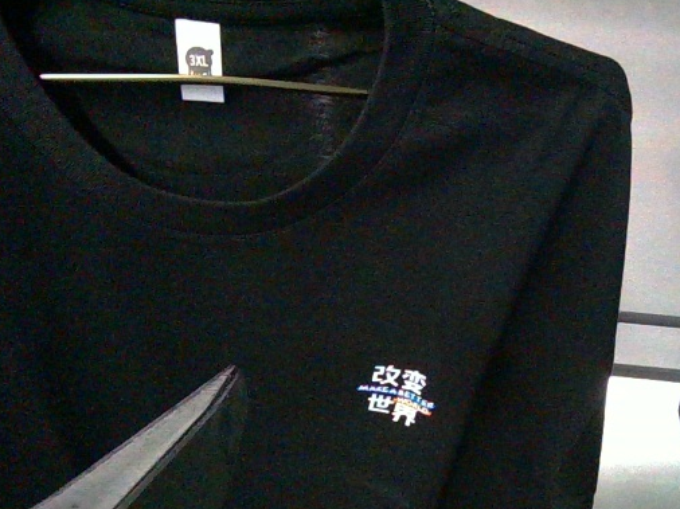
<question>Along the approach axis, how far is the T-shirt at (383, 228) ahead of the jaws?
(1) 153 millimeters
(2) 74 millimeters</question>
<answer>(1) 153 millimeters</answer>
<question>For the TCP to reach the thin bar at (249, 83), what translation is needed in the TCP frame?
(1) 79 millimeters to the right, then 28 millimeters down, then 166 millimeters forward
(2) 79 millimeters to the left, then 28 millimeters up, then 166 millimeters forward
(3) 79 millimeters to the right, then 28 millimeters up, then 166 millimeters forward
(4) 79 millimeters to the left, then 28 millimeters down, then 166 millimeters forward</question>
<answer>(2) 79 millimeters to the left, then 28 millimeters up, then 166 millimeters forward</answer>
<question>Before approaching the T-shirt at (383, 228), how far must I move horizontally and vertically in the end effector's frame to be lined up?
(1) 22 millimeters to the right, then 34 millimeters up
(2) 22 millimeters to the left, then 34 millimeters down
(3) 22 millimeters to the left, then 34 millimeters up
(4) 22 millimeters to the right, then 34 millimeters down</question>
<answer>(2) 22 millimeters to the left, then 34 millimeters down</answer>
